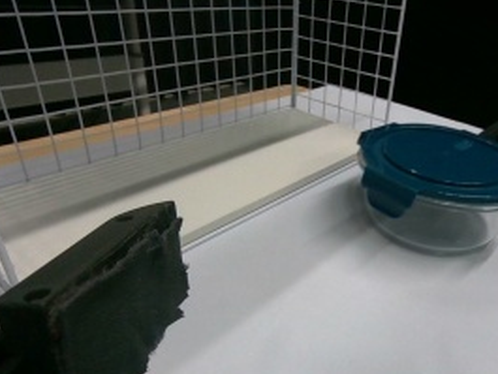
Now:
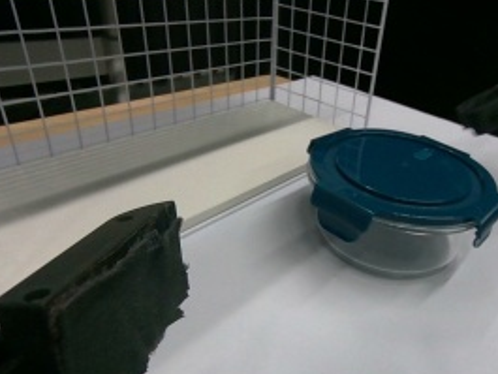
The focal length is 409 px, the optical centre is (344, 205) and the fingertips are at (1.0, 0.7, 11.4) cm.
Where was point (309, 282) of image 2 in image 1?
[356, 259]
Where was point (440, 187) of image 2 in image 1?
[478, 171]
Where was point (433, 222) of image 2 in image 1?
[472, 200]
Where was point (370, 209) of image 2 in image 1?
[414, 188]
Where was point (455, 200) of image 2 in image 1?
[493, 182]
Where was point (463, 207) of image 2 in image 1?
out of view
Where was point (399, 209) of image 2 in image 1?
[441, 189]
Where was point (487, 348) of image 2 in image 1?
out of view
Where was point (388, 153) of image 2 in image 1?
[430, 143]
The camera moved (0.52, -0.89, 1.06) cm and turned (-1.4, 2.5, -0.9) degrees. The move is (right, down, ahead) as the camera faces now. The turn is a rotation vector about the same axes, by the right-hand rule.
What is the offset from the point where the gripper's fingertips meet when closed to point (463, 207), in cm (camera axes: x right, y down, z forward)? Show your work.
In image 1: out of view, so can't triangulate
Depth by eye ~ 28.1 cm
Right of the camera = (x - centre x) * depth / focal length = (463 - 344) * 28.1 / 409 = 8.2 cm
Down from the camera = (y - centre y) * depth / focal length = (207 - 205) * 28.1 / 409 = 0.1 cm
Offset = (right, down, depth) - fingertips = (8.2, 0.1, 28.1) - (1.0, 0.7, 11.4) = (7.2, -0.6, 16.7) cm
Would closing now pinch that exact spot? no
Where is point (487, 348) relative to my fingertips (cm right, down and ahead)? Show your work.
In image 1: out of view, so can't triangulate
Depth by eye ~ 26.4 cm
Right of the camera = (x - centre x) * depth / focal length = (487 - 344) * 26.4 / 409 = 9.2 cm
Down from the camera = (y - centre y) * depth / focal length = (348 - 205) * 26.4 / 409 = 9.2 cm
Offset = (right, down, depth) - fingertips = (9.2, 9.2, 26.4) - (1.0, 0.7, 11.4) = (8.2, 8.5, 15.0) cm
Would closing now pinch that exact spot? no
